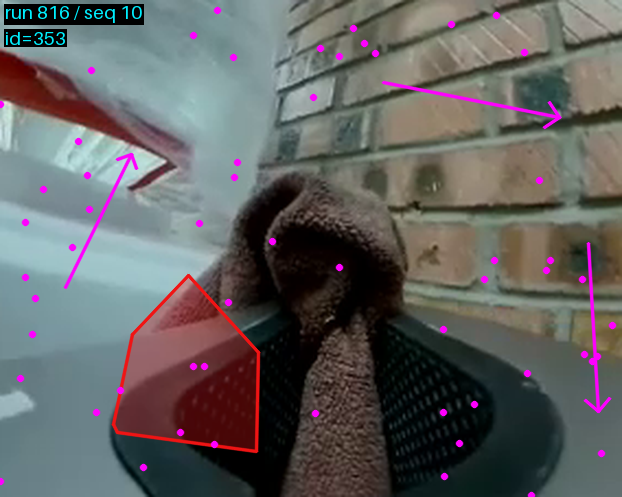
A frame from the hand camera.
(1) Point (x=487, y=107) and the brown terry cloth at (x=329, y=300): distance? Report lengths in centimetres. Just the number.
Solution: 22.2
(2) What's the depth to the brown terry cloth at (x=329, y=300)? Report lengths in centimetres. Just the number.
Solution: 10.0
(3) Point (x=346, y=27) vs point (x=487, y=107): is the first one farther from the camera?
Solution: Yes.
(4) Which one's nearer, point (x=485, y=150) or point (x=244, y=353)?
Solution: point (x=244, y=353)
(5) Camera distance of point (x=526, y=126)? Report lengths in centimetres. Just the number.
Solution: 20.3
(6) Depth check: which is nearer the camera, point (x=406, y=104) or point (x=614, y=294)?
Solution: point (x=614, y=294)
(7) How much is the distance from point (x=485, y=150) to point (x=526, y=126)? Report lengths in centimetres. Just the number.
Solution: 3.7
